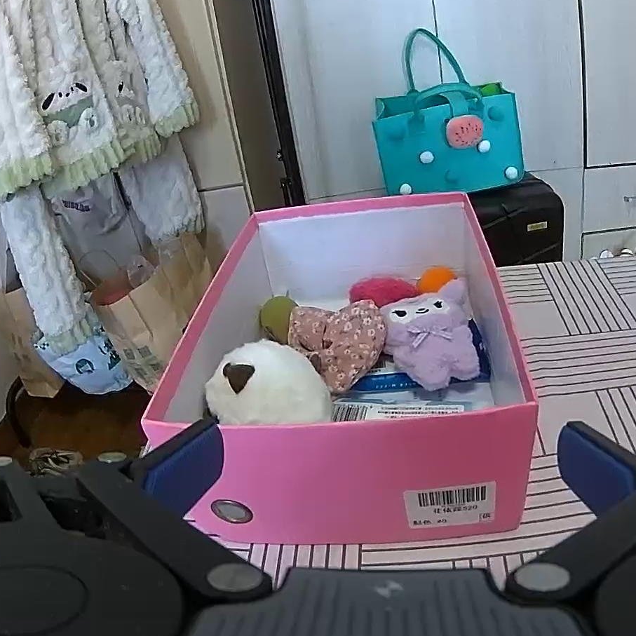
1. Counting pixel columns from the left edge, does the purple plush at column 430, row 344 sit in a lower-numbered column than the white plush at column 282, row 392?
no
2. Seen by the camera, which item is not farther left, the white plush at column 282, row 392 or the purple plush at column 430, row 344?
the purple plush
